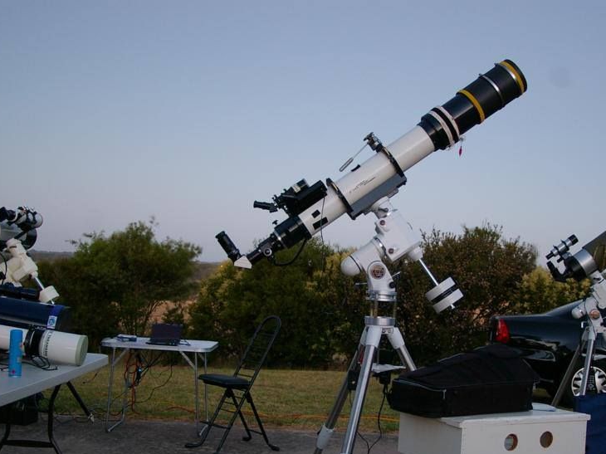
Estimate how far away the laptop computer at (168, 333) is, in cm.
724.6
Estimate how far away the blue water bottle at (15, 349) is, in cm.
459.4
